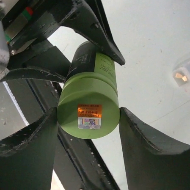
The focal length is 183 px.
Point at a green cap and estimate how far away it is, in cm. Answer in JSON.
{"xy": [88, 103], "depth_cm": 13.0}
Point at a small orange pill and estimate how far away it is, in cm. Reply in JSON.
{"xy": [178, 76], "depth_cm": 38.3}
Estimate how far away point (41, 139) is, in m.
0.089
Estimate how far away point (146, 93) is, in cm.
40.3
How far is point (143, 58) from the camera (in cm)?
40.2
